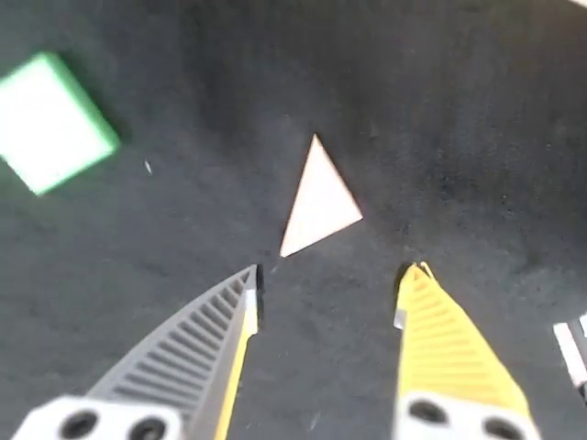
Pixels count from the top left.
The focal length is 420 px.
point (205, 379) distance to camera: 8 centimeters.
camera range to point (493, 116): 15 centimeters.
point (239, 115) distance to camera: 14 centimeters.
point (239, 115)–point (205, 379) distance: 9 centimeters.
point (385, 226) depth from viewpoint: 16 centimeters.
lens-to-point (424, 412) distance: 7 centimeters.
